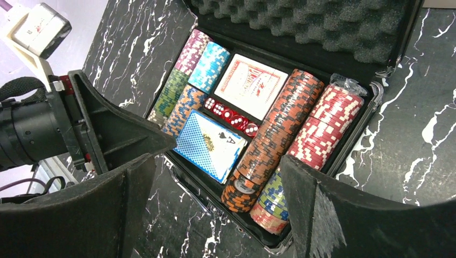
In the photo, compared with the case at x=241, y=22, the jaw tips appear lower.
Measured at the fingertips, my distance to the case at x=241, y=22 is 236mm.
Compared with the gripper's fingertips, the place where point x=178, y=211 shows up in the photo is lower.
